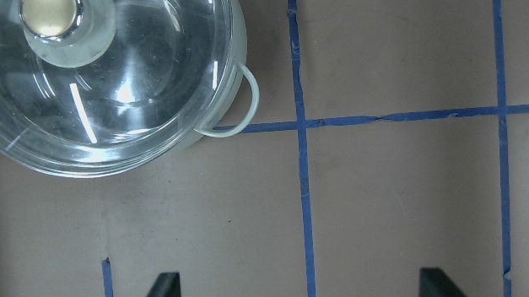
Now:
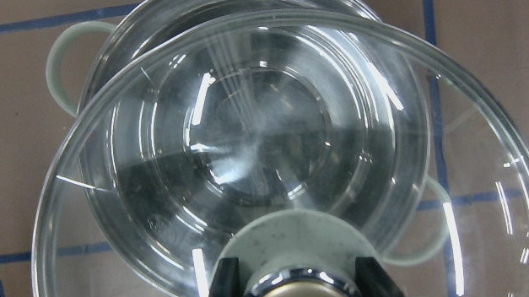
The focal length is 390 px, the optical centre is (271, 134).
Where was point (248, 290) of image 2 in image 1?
moved
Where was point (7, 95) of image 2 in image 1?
out of view
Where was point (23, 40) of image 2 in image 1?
out of view
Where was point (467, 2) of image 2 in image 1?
out of view
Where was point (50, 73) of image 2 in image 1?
out of view
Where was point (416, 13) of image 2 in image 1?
out of view
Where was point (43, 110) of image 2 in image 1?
out of view
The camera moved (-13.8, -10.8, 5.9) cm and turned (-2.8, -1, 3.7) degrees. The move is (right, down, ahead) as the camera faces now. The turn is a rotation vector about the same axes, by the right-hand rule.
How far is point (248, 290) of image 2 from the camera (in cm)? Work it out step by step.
Match in image 1: it moved, so can't triangulate
Depth by eye ≈ 13.1 cm
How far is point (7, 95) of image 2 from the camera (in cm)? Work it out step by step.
Match in image 1: out of view, so can't triangulate
Depth by eye ≈ 39.9 cm
